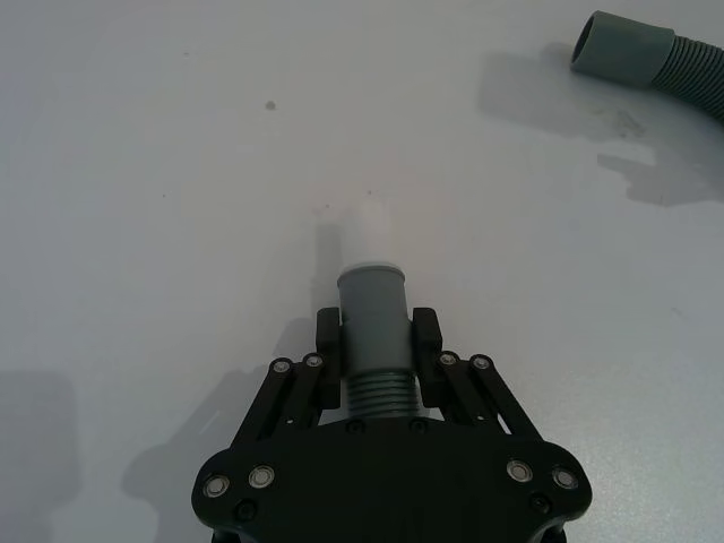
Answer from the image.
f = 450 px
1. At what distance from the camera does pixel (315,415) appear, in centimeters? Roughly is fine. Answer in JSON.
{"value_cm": 14}
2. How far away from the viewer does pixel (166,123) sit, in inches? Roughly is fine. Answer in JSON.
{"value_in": 8}
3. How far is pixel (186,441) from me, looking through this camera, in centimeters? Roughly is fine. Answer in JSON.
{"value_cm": 16}
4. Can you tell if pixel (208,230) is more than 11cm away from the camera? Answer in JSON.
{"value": true}
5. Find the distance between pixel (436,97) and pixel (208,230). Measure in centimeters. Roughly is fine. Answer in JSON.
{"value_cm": 14}
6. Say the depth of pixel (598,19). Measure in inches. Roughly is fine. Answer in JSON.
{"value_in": 9}
